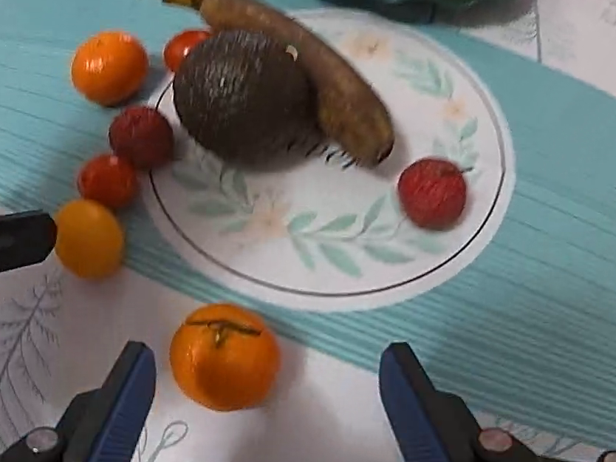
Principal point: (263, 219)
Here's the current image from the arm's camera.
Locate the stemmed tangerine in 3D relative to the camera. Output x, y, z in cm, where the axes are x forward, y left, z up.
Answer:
(14.6, 1.4, -4.1)
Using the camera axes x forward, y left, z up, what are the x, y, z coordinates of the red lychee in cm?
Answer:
(18.2, -7.0, 1.6)
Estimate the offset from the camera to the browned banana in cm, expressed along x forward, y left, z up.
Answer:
(20.5, -2.8, 7.7)
